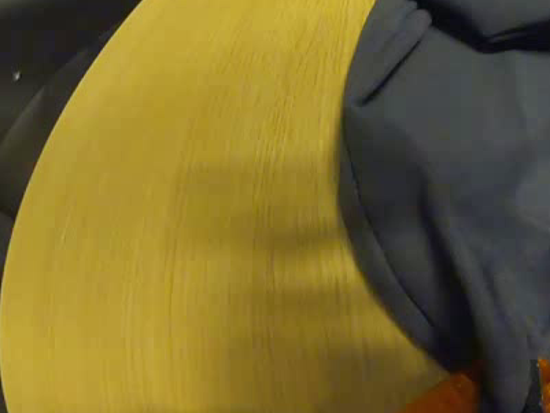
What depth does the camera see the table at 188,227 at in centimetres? About 23.8 cm
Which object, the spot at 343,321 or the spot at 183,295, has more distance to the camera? The spot at 183,295
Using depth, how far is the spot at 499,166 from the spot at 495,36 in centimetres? About 9.8 cm
